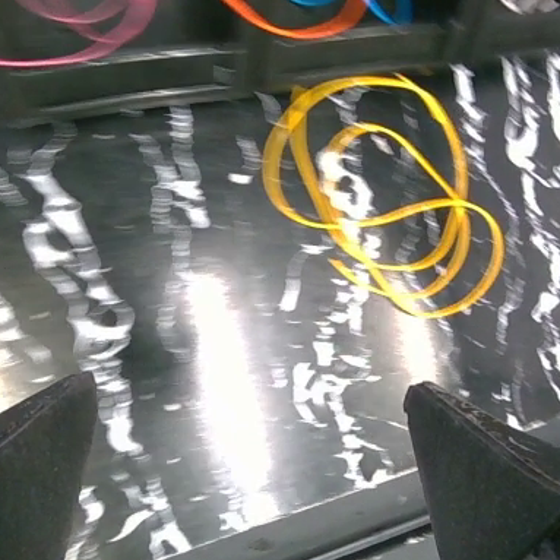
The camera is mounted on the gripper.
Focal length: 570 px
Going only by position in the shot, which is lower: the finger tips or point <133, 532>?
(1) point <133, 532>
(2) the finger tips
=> 1
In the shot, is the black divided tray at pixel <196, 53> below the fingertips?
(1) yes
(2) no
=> 2
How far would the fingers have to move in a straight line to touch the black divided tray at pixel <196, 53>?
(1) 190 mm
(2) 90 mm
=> 1
